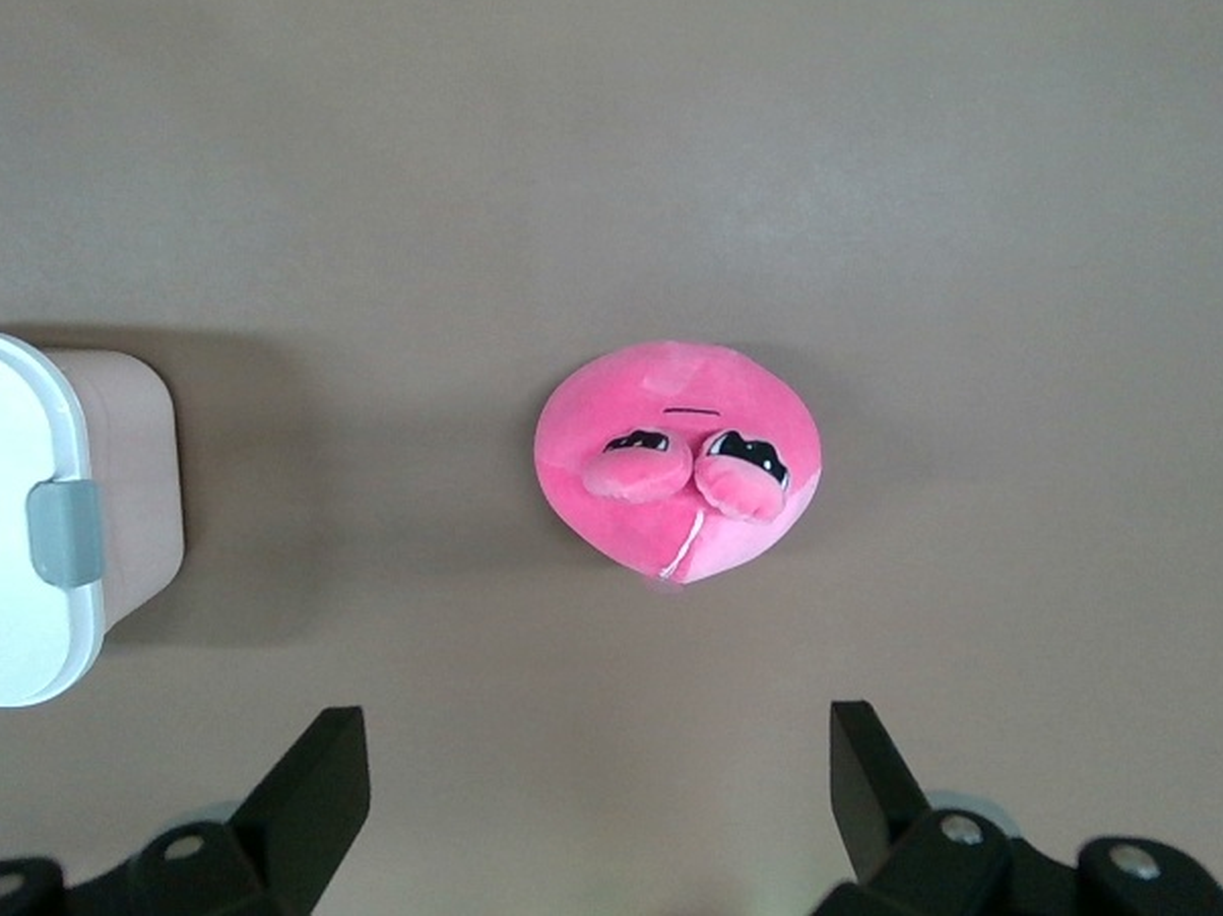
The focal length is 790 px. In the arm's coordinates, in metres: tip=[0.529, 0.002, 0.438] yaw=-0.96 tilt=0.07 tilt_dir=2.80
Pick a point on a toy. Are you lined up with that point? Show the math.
Toy: at (677, 460)
Where the gripper would land: (655, 466)
Offset right in the image ≈ 0.012 m
Offset up in the image ≈ 0.003 m
Image right, in the arm's axes = (cos(yaw), sin(yaw)) = (cos(-0.96), sin(-0.96)) = (0.574, -0.819)
Image up, in the arm's axes = (-sin(yaw), cos(yaw)) = (0.819, 0.574)
Move = offset right × image right + offset up × image up = 0.012 × (0.574, -0.819) + 0.003 × (0.819, 0.574) = (0.009, -0.008) m
New position = tip + move = (0.529, 0.002) + (0.009, -0.008) = (0.538, -0.006) m
Distance to move = √(0.009² + (-0.008)²) = 0.012 m
Lined up (within 0.02 m)? 0.012 < 0.02, so yes
